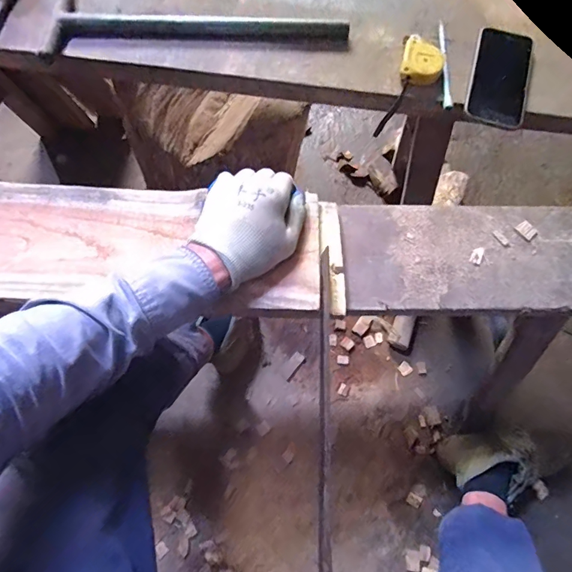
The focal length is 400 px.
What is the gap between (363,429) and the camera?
2.723 feet

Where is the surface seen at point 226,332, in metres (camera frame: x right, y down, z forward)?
(-0.112, 0.088, 0.765)

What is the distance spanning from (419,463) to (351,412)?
16.1cm

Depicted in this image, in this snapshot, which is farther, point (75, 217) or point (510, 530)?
point (510, 530)

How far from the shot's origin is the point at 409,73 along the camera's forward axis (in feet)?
1.769

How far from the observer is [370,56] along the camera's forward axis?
22.38 inches

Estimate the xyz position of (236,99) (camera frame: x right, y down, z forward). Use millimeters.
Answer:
(-93, -351, 764)

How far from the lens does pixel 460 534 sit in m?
0.569

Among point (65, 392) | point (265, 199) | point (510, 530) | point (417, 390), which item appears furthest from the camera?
point (417, 390)

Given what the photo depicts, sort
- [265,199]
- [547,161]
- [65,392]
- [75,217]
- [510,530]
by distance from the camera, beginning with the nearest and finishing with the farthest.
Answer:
[65,392] < [265,199] < [75,217] < [510,530] < [547,161]

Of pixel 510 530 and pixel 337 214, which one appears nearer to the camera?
pixel 337 214

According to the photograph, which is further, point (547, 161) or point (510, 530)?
point (547, 161)

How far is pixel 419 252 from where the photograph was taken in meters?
0.463

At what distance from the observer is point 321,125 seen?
1127 millimetres

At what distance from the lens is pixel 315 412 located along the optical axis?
2.725 feet

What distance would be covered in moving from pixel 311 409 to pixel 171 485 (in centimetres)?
30.7

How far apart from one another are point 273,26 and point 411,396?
72.4 centimetres

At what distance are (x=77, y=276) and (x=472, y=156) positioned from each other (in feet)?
3.514

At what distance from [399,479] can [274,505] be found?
0.248 m

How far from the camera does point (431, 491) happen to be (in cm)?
78.7

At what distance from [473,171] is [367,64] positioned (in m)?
0.670

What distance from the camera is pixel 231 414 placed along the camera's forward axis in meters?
0.836

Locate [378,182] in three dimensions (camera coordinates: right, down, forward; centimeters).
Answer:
(24.0, -26.8, 104.9)
